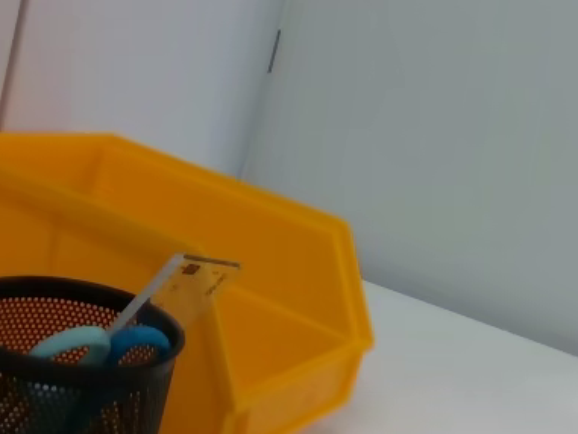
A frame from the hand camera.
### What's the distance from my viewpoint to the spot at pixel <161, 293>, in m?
0.319 metres.

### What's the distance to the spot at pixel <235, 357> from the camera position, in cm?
54.8 centimetres.

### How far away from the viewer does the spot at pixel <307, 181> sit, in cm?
90.3 centimetres.

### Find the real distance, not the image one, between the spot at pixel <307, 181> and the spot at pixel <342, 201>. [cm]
4.1 centimetres.

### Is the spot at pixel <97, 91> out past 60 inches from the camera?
No.

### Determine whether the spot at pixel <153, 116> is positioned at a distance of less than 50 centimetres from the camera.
No.

